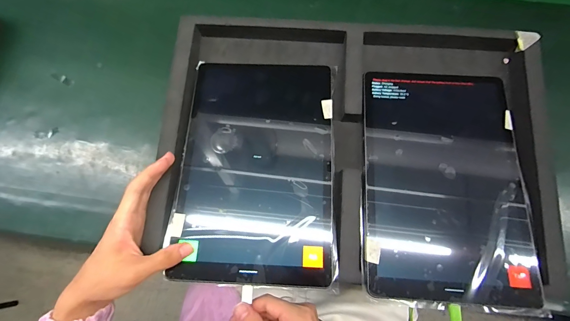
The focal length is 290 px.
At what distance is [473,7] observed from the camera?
1.254 ft

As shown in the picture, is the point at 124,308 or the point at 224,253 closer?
the point at 224,253

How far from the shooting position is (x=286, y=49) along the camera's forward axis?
14.48 inches

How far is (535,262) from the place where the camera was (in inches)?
11.03

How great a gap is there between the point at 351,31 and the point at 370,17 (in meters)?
0.062

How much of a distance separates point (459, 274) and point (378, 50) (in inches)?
10.66

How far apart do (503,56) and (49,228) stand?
23.30 inches

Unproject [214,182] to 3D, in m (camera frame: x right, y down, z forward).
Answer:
(-0.300, 0.095, 1.217)

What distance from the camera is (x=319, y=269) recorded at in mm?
284

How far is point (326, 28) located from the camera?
0.349 meters

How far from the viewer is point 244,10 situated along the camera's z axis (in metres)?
0.397

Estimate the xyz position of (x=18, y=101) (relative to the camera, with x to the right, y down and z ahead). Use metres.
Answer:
(-0.349, -0.076, 0.375)

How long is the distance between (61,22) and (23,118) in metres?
0.144

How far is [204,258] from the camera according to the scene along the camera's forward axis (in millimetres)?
291

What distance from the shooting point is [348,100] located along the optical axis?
329 mm

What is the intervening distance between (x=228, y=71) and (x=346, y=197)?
0.210m

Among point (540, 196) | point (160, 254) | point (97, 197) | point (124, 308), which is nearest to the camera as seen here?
point (160, 254)

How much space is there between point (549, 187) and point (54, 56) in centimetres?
62.1

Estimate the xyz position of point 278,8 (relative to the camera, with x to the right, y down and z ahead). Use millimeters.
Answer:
(-9, -210, 397)

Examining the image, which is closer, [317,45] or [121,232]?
[121,232]

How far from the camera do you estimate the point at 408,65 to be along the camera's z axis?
14.04 inches

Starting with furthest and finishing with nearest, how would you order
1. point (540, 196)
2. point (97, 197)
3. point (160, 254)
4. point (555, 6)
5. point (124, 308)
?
point (124, 308) > point (555, 6) > point (97, 197) > point (540, 196) > point (160, 254)

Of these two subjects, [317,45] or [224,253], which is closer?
[224,253]
